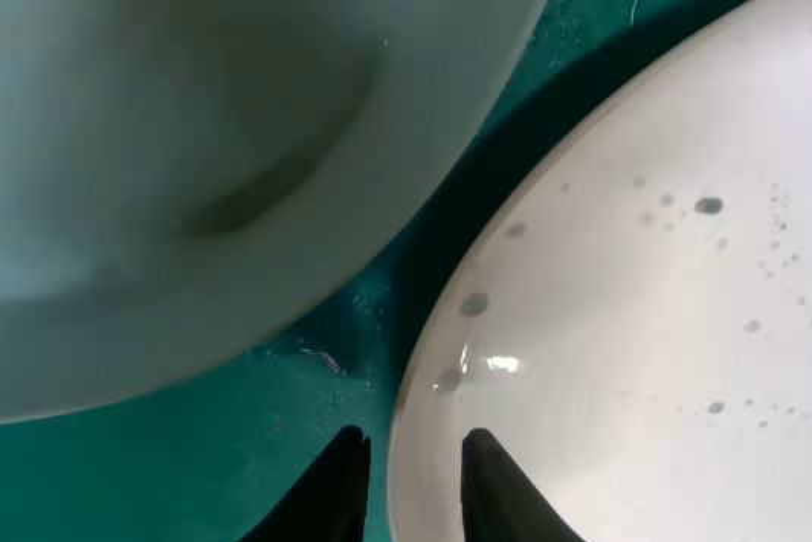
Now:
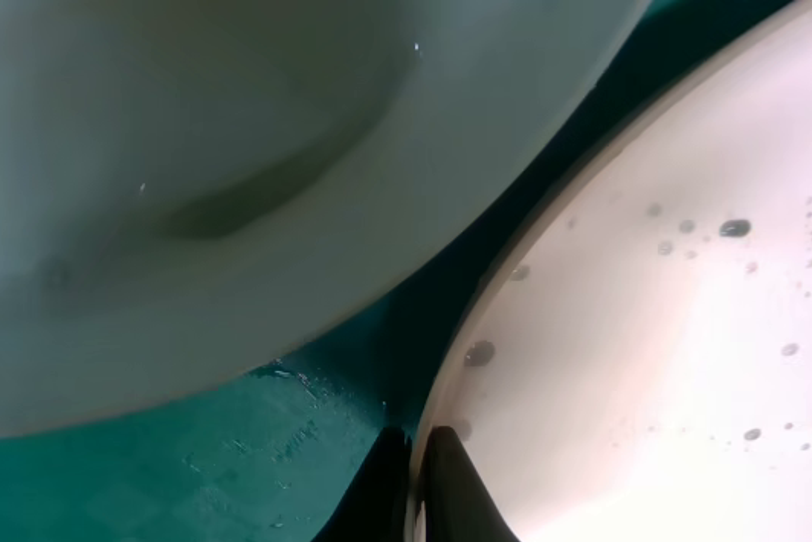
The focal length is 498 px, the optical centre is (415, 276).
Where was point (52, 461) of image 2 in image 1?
[116, 447]
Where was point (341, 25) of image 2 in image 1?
[316, 34]
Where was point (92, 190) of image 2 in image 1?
[127, 200]
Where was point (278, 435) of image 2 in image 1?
[308, 409]
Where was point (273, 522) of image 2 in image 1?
hidden
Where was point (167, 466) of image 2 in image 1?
[213, 445]
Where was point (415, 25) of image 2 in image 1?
[380, 25]
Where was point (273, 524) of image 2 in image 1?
hidden
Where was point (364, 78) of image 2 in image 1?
[342, 77]
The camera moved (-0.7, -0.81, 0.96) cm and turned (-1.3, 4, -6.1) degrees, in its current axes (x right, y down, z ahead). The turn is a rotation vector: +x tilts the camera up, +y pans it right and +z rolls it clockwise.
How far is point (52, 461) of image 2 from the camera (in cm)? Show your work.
Same point in image 1: (116, 447)
Lens distortion: small
With the camera's turn undone = (116, 447) rotated by (1.3, -4, 6.1) degrees = (52, 406)
Disparity in y = 406 - 461 = -55 px
Pixels from centre = 406 - 276 = 130 px
Depth = (focal length * move down - pixels from centre * move ahead) / disparity = (498 * (-0.81) - 130 * 0.96) / (-55) = (-403.38 - 124.8) / (-55) = -528.18 / (-55) = 9.6 cm
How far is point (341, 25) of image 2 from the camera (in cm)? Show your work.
Same point in image 1: (316, 34)
Lens distortion: small
With the camera's turn undone = (316, 34) rotated by (1.3, -4, 6.1) degrees = (306, 5)
Disparity in x = 306 - 341 = -35 px
Pixels from centre = 306 - 415 = -109 px
Depth = (focal length * move right - pixels from centre * move ahead) / disparity = (498 * (-0.7) - (-109) * 0.96) / (-35) = (-348.6 - (-104.64)) / (-35) = -243.96 / (-35) = 7.0 cm
